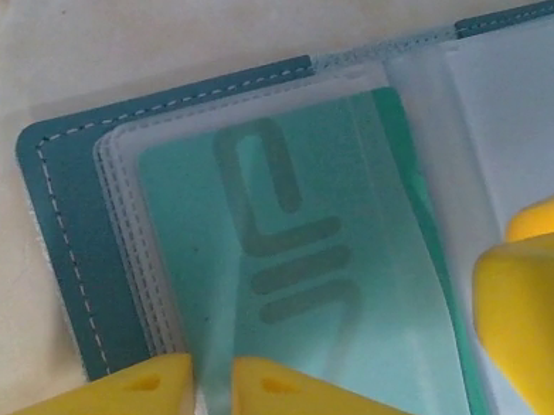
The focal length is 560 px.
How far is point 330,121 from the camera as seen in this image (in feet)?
0.37

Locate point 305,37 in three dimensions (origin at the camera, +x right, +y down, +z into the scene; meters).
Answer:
(0.006, -0.036, 0.119)

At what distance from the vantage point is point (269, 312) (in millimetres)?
102

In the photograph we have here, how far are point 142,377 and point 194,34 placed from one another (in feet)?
0.21

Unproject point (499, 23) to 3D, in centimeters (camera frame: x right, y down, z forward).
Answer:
(5.5, -4.6, 14.3)

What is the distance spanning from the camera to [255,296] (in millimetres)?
101

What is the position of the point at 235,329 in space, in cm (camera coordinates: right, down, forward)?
(-0.7, 2.1, 9.9)

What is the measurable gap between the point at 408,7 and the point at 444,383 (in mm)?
83

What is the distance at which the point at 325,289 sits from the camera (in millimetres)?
107

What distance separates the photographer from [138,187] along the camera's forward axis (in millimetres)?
95

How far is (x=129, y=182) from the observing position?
0.312ft

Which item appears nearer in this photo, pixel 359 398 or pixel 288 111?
pixel 359 398

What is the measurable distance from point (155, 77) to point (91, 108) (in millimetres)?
14

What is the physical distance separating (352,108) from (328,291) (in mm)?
37

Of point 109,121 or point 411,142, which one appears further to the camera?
point 411,142

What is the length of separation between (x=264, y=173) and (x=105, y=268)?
0.03m

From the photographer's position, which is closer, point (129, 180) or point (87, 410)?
point (87, 410)

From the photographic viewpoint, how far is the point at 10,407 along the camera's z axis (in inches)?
3.47

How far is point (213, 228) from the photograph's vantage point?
0.10 metres

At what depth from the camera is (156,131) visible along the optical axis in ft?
0.32

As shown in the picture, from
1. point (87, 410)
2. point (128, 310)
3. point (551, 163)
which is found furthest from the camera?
point (551, 163)

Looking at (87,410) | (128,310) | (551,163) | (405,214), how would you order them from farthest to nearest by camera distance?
(551,163) → (405,214) → (128,310) → (87,410)

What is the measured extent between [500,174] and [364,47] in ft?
0.14
